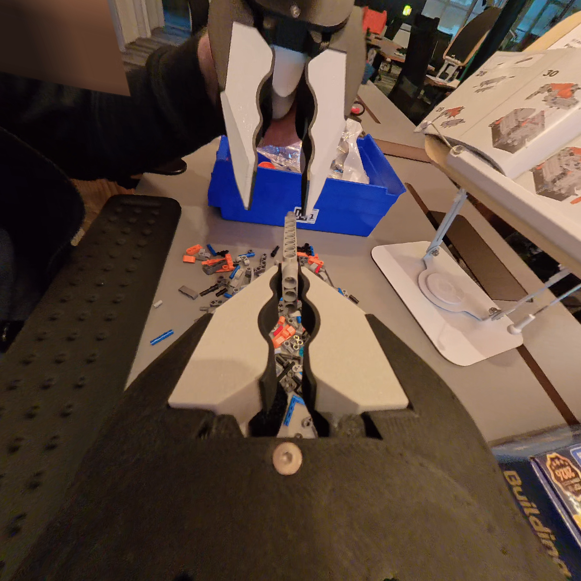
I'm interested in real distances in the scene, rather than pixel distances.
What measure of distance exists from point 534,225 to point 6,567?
0.477 m

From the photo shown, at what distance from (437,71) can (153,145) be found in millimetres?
3675

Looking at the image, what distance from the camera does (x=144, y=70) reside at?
0.246 m

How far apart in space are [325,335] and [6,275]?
1.077 ft

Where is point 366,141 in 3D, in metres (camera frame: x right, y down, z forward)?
(0.153, -0.300, 0.491)

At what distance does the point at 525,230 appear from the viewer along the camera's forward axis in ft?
0.833

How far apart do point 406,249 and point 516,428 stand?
0.961 feet

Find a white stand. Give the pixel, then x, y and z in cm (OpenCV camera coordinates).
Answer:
(440, 298), at (23.1, 1.3, 37.5)

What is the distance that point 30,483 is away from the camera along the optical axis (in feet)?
0.544

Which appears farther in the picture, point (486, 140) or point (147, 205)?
point (147, 205)

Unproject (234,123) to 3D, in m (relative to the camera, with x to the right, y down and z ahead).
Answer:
(-0.033, -0.098, 0.142)

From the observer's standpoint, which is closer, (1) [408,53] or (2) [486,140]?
(2) [486,140]

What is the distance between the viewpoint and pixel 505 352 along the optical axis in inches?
13.70

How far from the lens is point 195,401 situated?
0.209 ft

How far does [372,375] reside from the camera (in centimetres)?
7.1

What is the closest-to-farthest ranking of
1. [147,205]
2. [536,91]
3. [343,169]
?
1. [536,91]
2. [147,205]
3. [343,169]

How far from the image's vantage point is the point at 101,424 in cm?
19.8

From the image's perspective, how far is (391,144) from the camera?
709 mm

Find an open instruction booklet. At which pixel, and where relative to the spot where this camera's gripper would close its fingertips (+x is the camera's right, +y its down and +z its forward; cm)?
(518, 110), offset (24.3, -17.8, 10.8)
